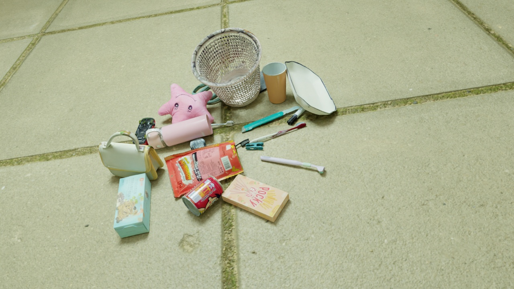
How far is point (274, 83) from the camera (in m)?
1.184
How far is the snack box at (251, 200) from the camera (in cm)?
95.8
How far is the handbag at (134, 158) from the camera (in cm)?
103.5
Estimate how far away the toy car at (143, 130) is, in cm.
119.8
